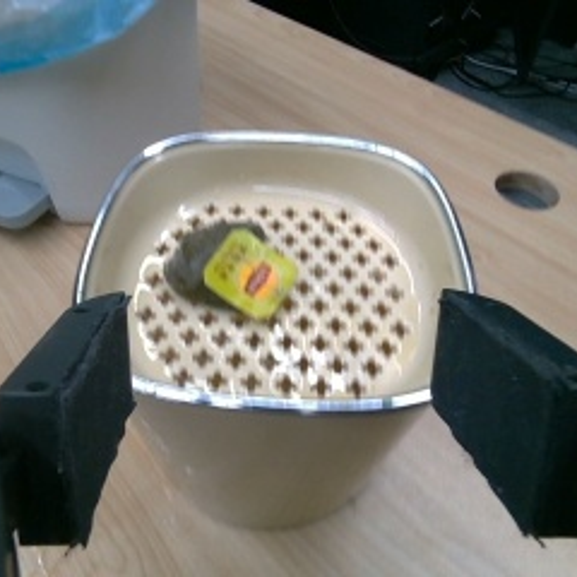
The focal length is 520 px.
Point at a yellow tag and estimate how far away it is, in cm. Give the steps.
Position in the image: (248, 272)
Edges: (218, 252), (282, 298)
Span in pixels = sqrt((282 - 218)**2 + (298 - 252)**2) = 79 px
Physical span ~ 3.2 cm
Depth = focal length * physical span / span in pixels = 520 * 3.2 / 79 = 21.1 cm
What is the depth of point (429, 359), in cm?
18.9
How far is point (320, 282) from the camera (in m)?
0.22
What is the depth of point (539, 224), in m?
0.39
